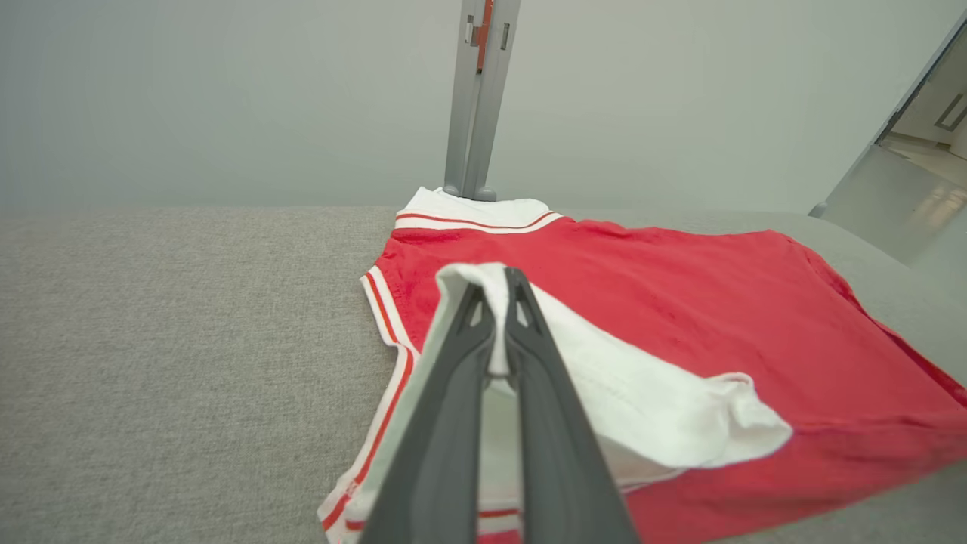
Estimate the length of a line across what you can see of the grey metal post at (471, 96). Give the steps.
Actual size ≈ 7.6 cm
Edges: (453, 94), (501, 100)
Size in pixels = √((501 - 453)² + (100 - 94)²) = 48 px
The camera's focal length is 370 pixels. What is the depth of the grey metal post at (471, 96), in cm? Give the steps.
Depth = focal length · actual size / size in pixels = 370 · 7.6 / 48 = 58.6 cm
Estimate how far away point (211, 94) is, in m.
0.480
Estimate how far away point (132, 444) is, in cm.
15.0
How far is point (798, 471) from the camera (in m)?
0.186
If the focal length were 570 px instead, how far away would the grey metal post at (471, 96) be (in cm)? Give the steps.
Depth = focal length · actual size / size in pixels = 570 · 7.6 / 48 = 90.2 cm
